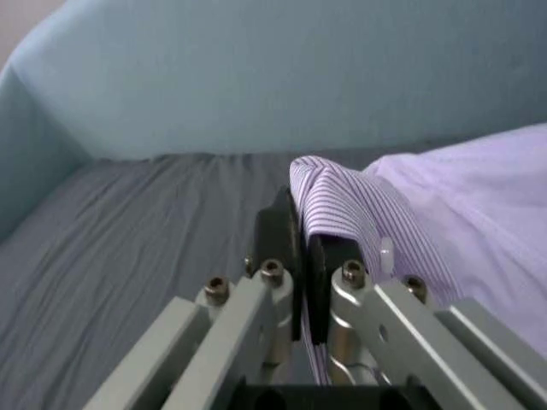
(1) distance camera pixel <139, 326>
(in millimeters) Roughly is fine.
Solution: 437
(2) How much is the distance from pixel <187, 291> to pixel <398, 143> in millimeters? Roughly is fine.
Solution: 414
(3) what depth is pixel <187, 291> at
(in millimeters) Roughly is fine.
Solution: 450
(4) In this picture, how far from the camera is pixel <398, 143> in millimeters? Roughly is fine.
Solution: 499
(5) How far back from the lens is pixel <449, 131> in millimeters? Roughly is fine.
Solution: 450
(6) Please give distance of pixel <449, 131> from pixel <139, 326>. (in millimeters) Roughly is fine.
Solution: 550
